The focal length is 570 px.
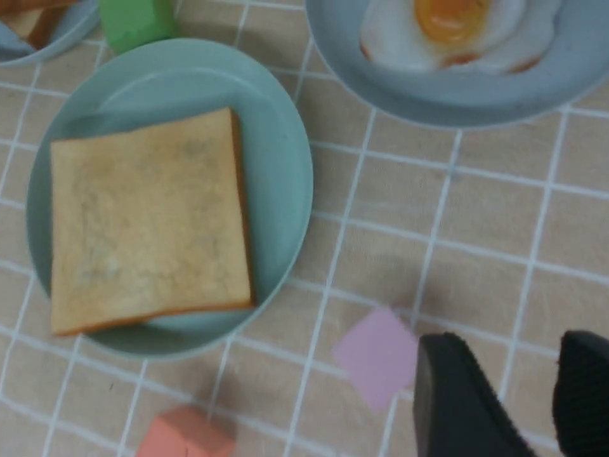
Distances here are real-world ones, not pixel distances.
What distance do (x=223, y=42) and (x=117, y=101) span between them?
79mm

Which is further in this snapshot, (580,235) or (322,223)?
(322,223)

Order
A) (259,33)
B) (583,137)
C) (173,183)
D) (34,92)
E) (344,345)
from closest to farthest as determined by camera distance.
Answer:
(344,345), (583,137), (173,183), (259,33), (34,92)

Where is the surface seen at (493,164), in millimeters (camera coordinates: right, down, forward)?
(99, -33, 307)

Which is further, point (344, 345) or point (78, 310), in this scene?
point (78, 310)

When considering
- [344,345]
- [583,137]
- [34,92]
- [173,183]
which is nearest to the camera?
[344,345]

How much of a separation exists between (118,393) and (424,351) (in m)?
0.280

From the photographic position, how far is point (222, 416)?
1.048 feet

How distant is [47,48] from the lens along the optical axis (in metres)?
0.375

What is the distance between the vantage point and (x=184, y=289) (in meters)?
0.308

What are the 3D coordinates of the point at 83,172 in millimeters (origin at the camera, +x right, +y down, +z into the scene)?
(-131, -33, 337)

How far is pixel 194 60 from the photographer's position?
35.3 cm

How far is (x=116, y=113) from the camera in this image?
370 millimetres

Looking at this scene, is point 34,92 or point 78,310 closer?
point 78,310

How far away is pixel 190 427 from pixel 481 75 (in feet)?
0.793

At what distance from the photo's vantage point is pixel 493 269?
297 mm

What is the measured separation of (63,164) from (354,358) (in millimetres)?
208

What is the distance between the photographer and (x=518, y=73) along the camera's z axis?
12.22 inches

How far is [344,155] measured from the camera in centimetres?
33.0

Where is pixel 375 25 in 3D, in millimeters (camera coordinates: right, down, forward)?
(39, -113, 325)

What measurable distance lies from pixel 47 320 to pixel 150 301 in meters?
0.098

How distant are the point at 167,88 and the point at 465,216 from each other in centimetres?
19.8

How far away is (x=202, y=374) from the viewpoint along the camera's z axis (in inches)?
12.87
